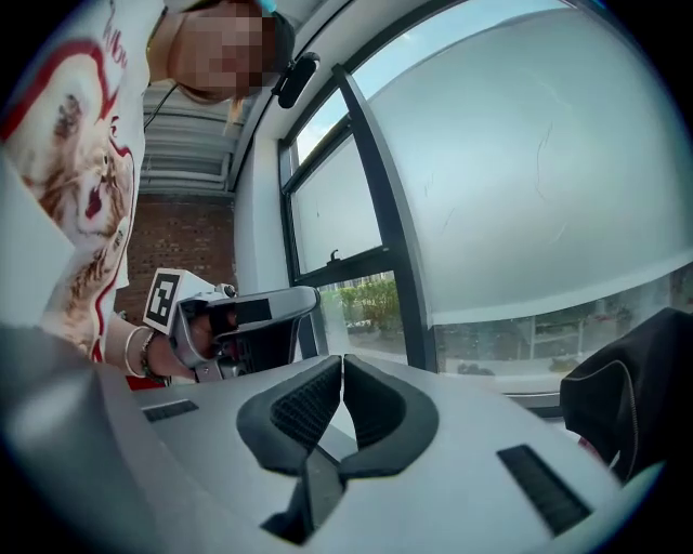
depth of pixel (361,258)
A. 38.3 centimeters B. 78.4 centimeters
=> B. 78.4 centimeters
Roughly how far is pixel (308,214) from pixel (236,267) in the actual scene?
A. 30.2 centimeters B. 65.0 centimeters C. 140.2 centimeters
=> C. 140.2 centimeters
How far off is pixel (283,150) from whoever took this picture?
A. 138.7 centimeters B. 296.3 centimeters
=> A. 138.7 centimeters
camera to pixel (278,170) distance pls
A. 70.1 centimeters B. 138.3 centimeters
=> B. 138.3 centimeters
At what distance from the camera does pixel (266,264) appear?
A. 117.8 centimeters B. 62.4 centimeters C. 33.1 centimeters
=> A. 117.8 centimeters
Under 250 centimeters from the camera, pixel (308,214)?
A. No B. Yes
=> B. Yes
